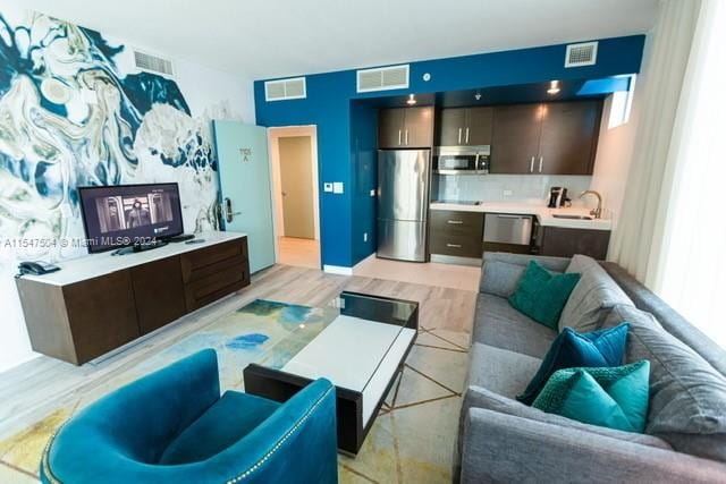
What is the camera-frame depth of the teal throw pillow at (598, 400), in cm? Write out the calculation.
Opposite edges: (531, 402), (647, 412)
Actual span across the view ≈ 37.2 cm
Span in the image = √((647 - 531)² + (412 - 402)²) = 116 px
Focal length ≈ 330 px
Depth = focal length × actual span / span in the image = 330 × 37.2 / 116 = 105.8 cm
